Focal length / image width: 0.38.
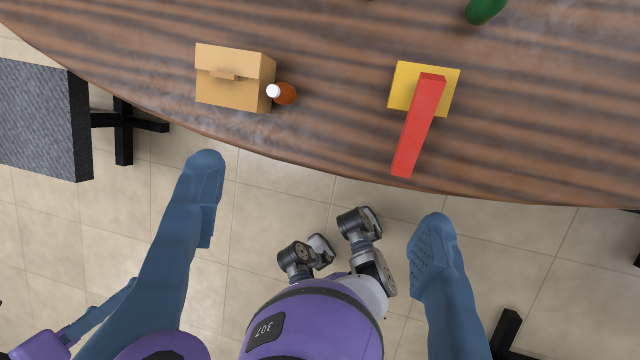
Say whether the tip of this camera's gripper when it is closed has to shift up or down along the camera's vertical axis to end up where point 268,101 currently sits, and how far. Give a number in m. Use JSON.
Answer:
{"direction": "up", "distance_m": 0.215}

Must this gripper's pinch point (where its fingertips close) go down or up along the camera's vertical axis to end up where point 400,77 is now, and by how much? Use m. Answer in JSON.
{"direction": "up", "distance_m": 0.239}

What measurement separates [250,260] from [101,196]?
3.820 feet

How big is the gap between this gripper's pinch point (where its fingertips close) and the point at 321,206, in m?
1.397

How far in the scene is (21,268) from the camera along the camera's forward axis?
216.7 centimetres

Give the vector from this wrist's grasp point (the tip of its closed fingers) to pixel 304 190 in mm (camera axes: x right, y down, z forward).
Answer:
(-93, 49, 1387)

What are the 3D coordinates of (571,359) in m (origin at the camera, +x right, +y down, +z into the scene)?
(1.408, 1.005, 1.449)

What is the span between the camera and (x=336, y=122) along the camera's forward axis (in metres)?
0.669

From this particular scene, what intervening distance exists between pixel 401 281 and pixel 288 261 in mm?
740

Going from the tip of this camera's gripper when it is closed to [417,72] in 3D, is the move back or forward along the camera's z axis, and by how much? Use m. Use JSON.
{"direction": "forward", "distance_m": 0.427}

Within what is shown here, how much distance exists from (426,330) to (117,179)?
88.09 inches

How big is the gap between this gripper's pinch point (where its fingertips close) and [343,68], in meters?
0.579

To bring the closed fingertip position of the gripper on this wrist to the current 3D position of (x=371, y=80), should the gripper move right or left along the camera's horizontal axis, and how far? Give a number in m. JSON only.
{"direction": "right", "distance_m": 0.124}

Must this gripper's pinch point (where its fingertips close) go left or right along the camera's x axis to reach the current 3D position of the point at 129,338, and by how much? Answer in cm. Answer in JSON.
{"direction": "left", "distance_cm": 3.9}

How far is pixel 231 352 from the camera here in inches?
76.01

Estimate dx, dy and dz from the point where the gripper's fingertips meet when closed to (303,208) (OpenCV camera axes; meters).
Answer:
(-0.100, 0.158, 1.414)

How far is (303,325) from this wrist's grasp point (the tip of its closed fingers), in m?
0.585

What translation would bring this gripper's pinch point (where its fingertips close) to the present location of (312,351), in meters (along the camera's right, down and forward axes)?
(-0.018, 0.363, 0.432)

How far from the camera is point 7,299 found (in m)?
2.299

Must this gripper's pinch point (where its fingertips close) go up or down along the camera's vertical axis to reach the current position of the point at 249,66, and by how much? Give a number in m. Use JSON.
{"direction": "up", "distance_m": 0.267}
